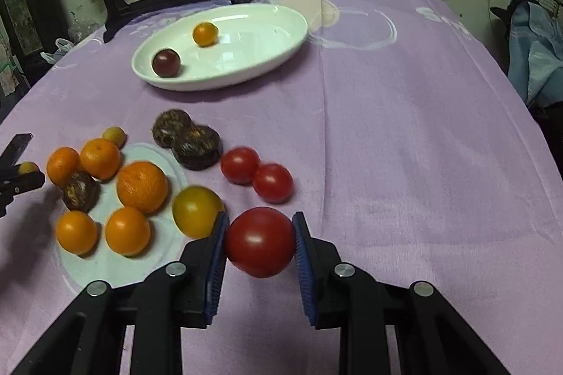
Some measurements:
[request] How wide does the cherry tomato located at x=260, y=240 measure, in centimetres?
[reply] 2.9 centimetres
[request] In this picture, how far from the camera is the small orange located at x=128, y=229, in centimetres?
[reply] 16.9 centimetres
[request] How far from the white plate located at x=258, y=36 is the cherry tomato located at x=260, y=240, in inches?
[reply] 14.1 inches
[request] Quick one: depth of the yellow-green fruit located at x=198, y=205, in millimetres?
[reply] 170 millimetres
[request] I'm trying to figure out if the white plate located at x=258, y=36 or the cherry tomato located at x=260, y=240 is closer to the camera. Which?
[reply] The cherry tomato
